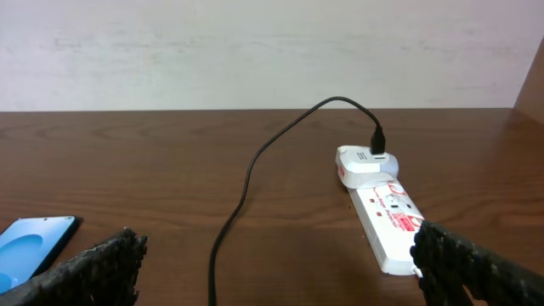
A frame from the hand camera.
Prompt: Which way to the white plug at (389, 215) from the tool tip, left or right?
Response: Confirmed: right.

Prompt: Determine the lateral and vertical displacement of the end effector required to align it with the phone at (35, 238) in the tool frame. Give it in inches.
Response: You'd move 10.1 in left and 5.5 in down.

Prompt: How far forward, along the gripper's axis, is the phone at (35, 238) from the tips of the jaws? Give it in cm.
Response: The phone at (35, 238) is 15.9 cm ahead.

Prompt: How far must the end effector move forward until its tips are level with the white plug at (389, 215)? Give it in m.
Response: Looks like 0.175 m.

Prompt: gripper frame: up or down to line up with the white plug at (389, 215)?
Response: Shift down.

